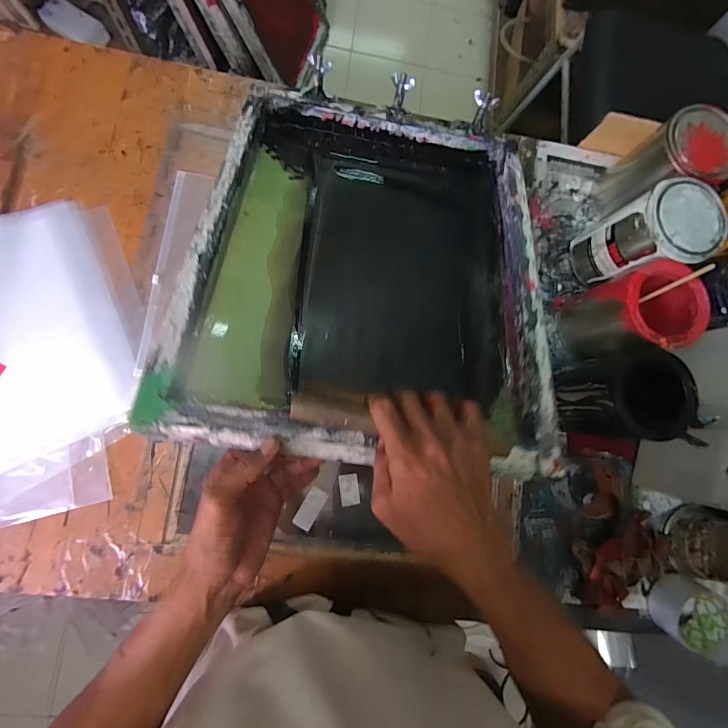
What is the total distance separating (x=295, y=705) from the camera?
0.840 feet

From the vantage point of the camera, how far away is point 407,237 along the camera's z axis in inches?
20.11

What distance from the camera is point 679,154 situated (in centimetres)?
48.9

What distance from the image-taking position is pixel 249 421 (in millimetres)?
337

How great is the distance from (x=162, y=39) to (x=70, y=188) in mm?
1139

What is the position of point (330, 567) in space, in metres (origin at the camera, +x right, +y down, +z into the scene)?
(-0.045, 0.275, 0.518)

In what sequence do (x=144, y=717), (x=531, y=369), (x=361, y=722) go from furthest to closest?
(x=531, y=369) → (x=144, y=717) → (x=361, y=722)

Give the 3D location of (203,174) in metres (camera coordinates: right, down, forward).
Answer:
(-0.232, -0.274, 0.552)

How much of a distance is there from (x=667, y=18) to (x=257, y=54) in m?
1.088

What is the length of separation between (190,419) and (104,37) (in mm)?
1614

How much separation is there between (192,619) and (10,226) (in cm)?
54.7

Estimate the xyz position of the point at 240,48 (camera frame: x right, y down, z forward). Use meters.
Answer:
(-0.385, -0.983, 1.191)

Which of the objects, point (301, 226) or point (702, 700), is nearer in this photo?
point (301, 226)

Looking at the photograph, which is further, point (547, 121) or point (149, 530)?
point (547, 121)

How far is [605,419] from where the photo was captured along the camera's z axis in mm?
520

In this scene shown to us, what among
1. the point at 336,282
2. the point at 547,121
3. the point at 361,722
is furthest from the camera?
the point at 547,121

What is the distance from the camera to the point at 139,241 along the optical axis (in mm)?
531

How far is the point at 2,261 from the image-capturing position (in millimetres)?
495

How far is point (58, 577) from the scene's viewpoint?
46.9 cm

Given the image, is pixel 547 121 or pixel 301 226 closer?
pixel 301 226

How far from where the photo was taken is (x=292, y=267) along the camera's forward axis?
1.506 feet

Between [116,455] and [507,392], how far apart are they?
496 millimetres

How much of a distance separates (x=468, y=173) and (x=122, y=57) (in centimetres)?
53.2
